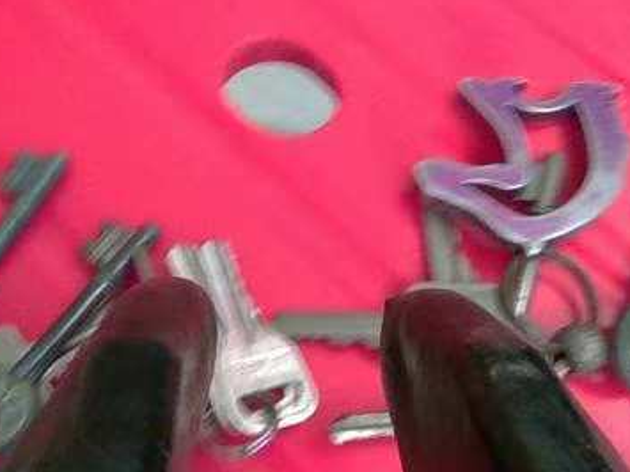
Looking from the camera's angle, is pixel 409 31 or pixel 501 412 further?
pixel 409 31

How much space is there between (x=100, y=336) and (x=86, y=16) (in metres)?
0.152

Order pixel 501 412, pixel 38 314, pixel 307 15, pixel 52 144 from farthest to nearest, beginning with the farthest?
pixel 307 15, pixel 52 144, pixel 38 314, pixel 501 412

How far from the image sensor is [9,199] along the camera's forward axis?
0.177 m

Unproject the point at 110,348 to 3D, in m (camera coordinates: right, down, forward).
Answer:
(-0.022, 0.012, 0.073)

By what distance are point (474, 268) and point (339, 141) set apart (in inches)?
1.92

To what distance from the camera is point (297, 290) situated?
17.3cm

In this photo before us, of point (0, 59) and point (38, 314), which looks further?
point (0, 59)

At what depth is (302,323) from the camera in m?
0.168

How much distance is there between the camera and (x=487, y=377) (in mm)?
71

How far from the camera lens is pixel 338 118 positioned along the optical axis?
0.196m

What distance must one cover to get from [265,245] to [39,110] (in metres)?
0.073

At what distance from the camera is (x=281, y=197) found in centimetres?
18.4

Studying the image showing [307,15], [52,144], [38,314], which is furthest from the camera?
[307,15]

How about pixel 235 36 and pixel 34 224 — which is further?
pixel 235 36

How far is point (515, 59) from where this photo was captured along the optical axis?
0.691ft

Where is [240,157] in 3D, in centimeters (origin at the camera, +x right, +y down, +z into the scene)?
(-2.0, -2.0, 18.8)

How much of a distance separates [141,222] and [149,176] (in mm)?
14

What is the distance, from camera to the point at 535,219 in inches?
7.04

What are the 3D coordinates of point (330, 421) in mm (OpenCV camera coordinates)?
(3, 42, 157)

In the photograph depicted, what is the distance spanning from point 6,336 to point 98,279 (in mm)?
25

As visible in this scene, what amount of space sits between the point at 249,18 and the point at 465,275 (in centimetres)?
9.7

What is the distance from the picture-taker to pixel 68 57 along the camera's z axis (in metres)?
0.196
